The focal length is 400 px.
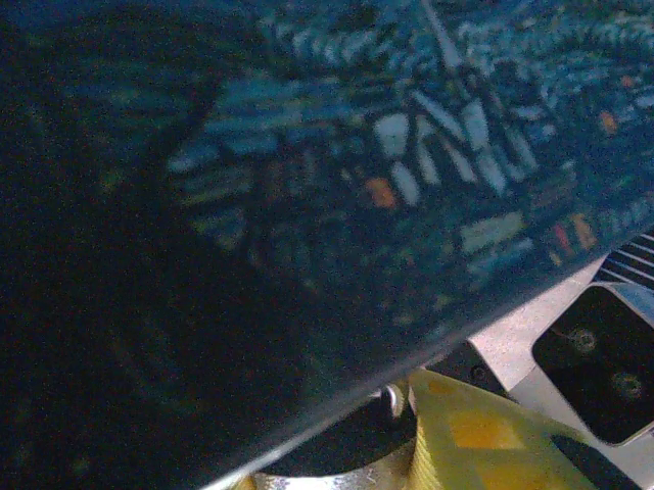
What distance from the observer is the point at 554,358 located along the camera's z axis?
5.67 inches

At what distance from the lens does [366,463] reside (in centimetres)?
7.2

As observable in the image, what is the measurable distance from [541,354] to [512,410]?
3.63 inches

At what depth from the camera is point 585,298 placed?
0.14m

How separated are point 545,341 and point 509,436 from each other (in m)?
0.10

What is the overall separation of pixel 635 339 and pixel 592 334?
0.039 ft

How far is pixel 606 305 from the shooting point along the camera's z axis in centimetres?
13.2

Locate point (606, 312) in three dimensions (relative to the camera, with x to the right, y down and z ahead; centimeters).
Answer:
(9.4, 2.3, 13.2)

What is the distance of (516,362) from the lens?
0.57 metres

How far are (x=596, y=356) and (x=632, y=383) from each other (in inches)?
0.47

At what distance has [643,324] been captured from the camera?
0.413ft

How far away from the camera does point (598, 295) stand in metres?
0.13

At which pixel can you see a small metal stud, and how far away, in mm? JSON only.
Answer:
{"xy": [393, 399], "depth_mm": 75}

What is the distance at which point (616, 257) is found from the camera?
25.15 inches

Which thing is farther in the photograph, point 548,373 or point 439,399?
point 548,373

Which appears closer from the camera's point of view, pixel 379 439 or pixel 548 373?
pixel 379 439

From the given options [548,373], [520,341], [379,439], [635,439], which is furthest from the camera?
[520,341]

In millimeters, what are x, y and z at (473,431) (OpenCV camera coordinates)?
(26, 33, 69)
